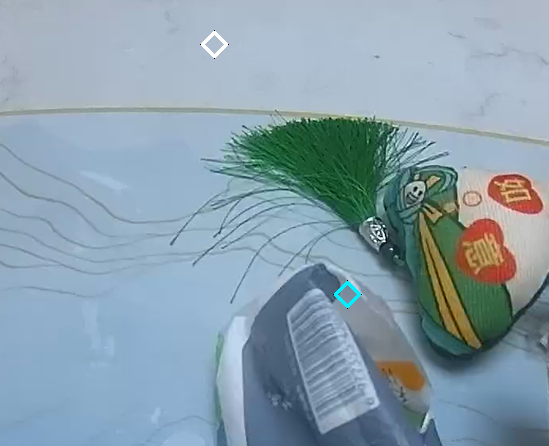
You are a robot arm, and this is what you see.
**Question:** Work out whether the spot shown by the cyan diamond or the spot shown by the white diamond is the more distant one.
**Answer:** the spot shown by the white diamond

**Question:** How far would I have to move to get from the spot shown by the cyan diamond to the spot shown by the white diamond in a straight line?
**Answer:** 24.2 centimetres

